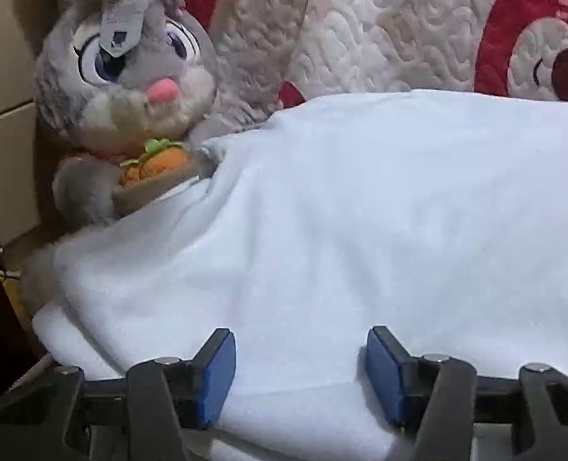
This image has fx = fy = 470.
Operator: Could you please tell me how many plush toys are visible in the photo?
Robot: There is one plush toy visible.
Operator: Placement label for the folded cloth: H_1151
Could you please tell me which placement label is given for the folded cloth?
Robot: The placement label given is H_1151.
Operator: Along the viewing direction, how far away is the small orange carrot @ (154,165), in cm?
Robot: The camera is 37.6 cm from the small orange carrot @ (154,165).
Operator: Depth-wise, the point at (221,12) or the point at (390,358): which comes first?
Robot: I'd say the point at (390,358).
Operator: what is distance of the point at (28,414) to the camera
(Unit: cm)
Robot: 7.6 cm or so.
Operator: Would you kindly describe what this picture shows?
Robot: A smooth white cloth is draped across the view, with a grey and white stuffed animal holding something orange at the upper left, a quilted red and white fabric behind, and dark gripper fingers with blue inner surfaces along the bottom edge.
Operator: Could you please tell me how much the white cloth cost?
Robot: Sorry, the photo can't show its price.
